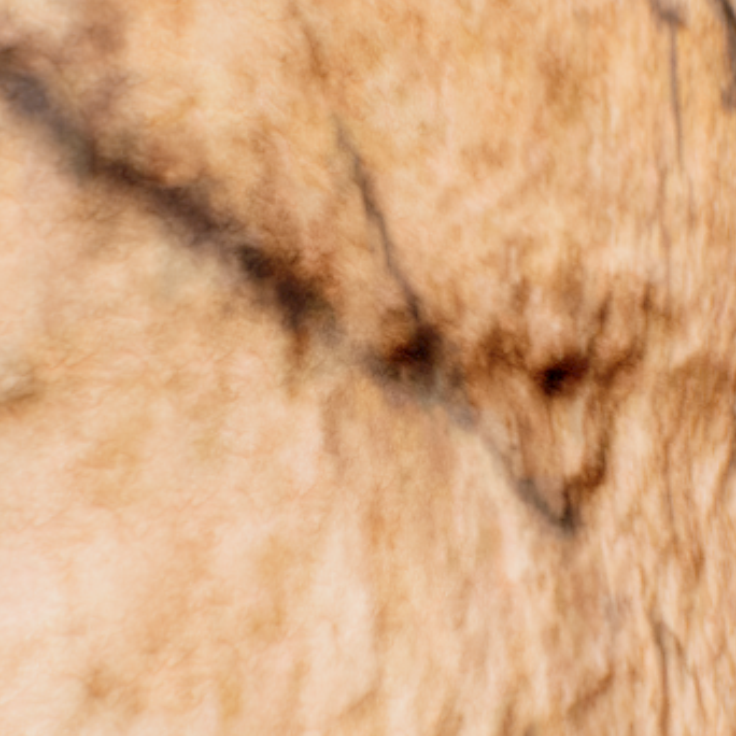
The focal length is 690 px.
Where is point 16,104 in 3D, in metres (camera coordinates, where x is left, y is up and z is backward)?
(0.99, 0.74, -1.96)

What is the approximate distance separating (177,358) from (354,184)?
40.9 inches

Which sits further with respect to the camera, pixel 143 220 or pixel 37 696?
pixel 143 220

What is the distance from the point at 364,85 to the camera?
2674mm

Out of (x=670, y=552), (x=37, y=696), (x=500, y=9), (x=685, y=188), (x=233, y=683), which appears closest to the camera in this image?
(x=37, y=696)

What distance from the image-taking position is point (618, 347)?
394 cm

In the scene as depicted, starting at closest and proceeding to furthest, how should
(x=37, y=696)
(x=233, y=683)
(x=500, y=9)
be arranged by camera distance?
(x=37, y=696)
(x=233, y=683)
(x=500, y=9)

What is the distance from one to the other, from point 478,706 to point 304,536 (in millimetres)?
1071

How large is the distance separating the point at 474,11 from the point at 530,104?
52cm

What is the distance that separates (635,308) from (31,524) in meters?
3.43

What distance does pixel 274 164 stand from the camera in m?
2.36

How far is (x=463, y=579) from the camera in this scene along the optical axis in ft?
8.77

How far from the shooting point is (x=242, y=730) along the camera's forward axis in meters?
1.95

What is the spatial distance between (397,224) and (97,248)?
1215 mm

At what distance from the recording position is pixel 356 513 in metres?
2.36

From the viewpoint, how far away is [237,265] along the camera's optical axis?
2.19 meters

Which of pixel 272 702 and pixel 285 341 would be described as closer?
pixel 272 702

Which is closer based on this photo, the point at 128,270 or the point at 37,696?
the point at 37,696

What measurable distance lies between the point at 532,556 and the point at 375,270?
145 centimetres

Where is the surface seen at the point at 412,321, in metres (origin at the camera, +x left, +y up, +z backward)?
(-0.18, 0.18, -2.73)

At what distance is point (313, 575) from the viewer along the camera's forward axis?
2199 millimetres

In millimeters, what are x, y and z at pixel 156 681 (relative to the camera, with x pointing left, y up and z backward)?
(568, -843, -1859)

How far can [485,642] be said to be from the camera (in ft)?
8.86
